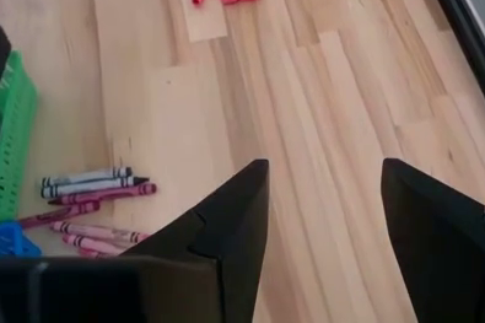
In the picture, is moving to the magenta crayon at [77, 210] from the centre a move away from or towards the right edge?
away from
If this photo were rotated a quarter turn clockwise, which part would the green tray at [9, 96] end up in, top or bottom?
top
